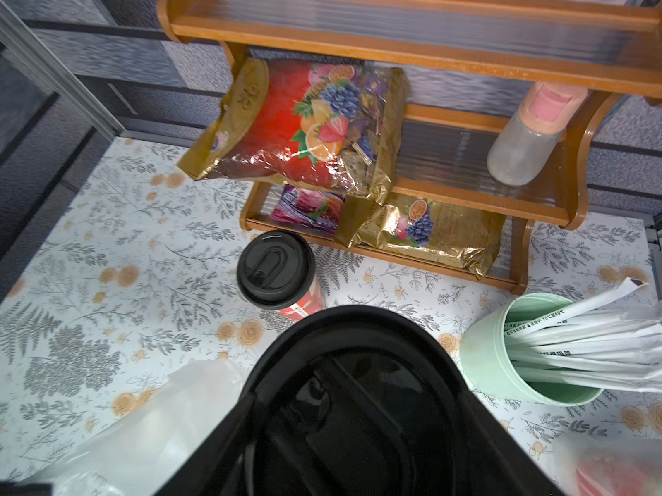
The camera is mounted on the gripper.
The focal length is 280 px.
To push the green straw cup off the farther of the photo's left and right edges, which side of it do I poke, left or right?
right
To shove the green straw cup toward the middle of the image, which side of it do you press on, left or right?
right
